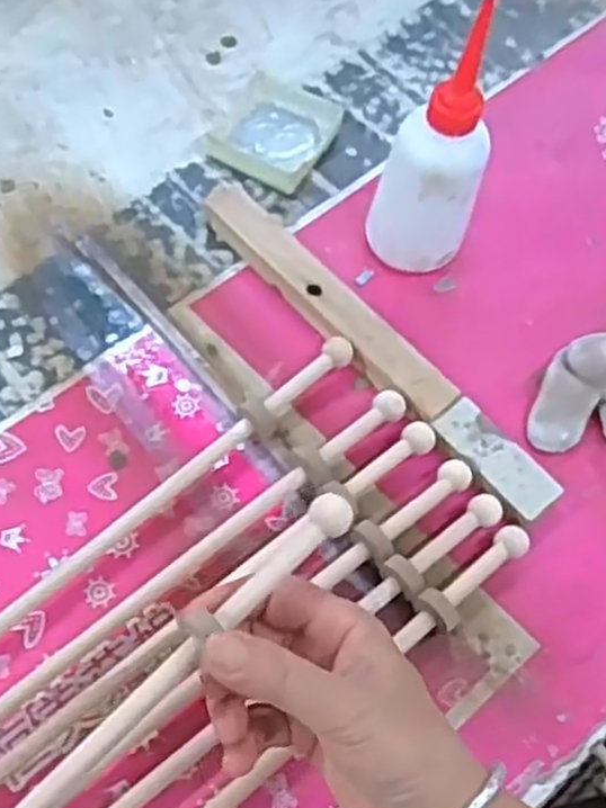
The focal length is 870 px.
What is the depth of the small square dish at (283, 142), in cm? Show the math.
Edges: (230, 110), (323, 155)
Physical span ≈ 7.3 cm
Apparent span = √((323 − 230)² + (155 − 110)²) = 103 px
Distance = focal length × physical span / apparent span = 870 × 7.3 / 103 = 61.7 cm
